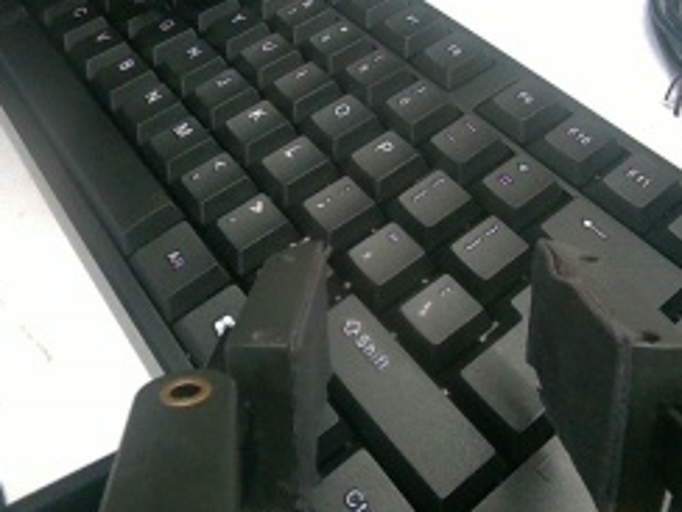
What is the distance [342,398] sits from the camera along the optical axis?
0.12 meters

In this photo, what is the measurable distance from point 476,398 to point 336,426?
2.8 centimetres

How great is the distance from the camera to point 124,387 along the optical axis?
150mm

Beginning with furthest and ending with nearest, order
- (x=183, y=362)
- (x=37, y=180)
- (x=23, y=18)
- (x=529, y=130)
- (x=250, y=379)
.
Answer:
(x=23, y=18), (x=37, y=180), (x=529, y=130), (x=183, y=362), (x=250, y=379)

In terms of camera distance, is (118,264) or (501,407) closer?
(501,407)

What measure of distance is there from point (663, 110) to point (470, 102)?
0.07 metres

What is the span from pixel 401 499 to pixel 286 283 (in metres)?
0.05

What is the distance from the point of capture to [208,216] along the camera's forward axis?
0.15 meters

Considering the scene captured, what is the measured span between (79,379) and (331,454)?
0.07 metres

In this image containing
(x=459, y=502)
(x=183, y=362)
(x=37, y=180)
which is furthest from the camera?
(x=37, y=180)

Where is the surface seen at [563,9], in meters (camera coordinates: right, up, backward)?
(0.083, 0.091, -0.221)

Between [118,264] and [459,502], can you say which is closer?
[459,502]

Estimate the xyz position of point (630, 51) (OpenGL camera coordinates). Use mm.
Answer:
(100, 71, -204)

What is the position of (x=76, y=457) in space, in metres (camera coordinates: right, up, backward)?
(-0.060, -0.046, -0.141)

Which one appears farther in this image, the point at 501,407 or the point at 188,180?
the point at 188,180

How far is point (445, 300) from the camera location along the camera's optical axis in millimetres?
131

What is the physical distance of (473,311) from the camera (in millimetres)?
128

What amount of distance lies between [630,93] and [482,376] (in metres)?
0.12

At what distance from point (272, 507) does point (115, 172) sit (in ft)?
0.38

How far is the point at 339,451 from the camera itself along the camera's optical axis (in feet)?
0.39

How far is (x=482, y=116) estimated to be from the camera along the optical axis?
16.6 centimetres

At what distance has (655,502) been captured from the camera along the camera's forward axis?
0.237 feet

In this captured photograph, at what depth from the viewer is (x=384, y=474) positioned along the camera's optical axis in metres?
0.11
